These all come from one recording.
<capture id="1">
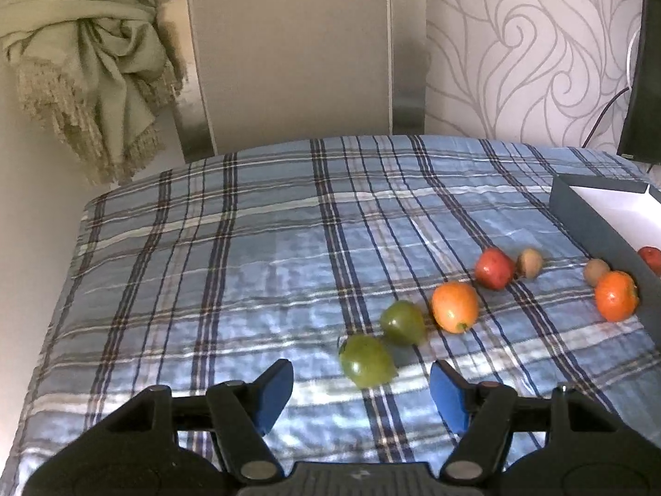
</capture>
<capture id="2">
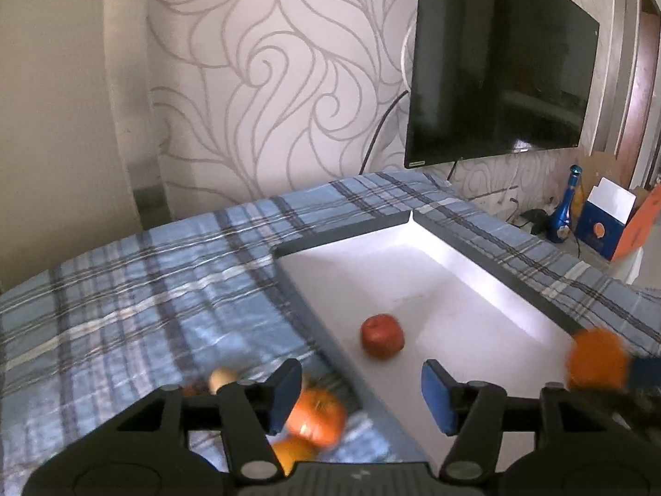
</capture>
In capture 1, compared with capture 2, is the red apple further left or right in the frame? Right.
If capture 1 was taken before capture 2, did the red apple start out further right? Yes.
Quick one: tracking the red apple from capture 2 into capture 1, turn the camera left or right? Right.
